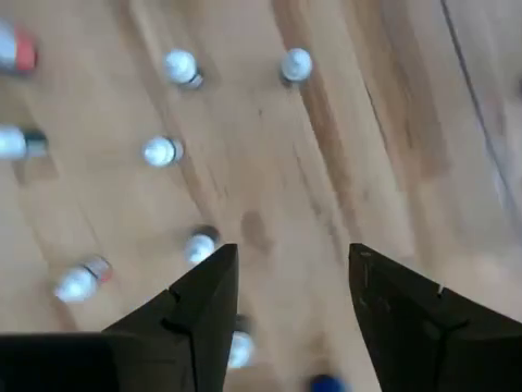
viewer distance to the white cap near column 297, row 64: 20.2 cm
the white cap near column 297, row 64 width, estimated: 1.7 cm
